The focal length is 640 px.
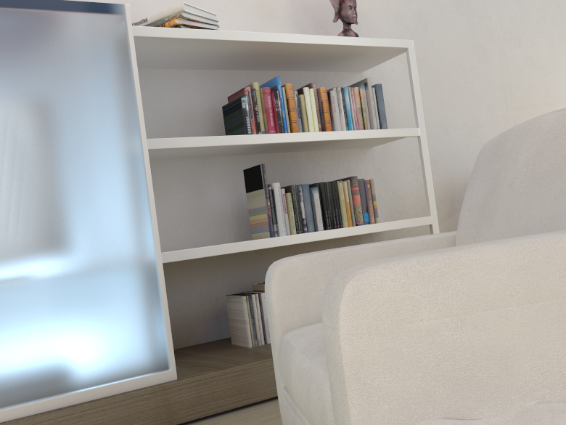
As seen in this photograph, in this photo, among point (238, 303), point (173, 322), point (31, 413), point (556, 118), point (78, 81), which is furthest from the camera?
point (173, 322)

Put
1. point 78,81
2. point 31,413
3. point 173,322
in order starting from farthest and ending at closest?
point 173,322 > point 78,81 > point 31,413

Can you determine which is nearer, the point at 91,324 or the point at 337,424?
the point at 337,424

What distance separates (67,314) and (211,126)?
138cm

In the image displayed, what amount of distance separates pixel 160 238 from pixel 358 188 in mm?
995

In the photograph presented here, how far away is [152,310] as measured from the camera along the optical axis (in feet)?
7.66

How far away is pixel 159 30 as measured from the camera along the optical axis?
106 inches

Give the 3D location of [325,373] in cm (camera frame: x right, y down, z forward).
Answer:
(8, 32, 128)

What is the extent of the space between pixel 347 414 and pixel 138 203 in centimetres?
147

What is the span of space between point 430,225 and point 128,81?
174 centimetres

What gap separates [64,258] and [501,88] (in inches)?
128

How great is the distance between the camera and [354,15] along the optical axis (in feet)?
11.1

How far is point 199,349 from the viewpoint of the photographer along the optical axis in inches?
117

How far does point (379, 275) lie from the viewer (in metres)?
1.09

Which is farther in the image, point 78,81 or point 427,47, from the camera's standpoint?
point 427,47

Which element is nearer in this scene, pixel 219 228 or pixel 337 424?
pixel 337 424

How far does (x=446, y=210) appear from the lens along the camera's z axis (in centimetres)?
400

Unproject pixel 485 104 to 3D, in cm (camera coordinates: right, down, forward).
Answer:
(134, -72, 426)

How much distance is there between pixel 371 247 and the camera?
1906 millimetres

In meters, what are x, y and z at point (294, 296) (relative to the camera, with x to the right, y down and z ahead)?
(0.03, 0.24, 1.86)

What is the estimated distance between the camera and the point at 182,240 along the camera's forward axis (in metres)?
3.14

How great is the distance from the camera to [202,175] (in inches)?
127

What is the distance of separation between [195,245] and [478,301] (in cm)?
219
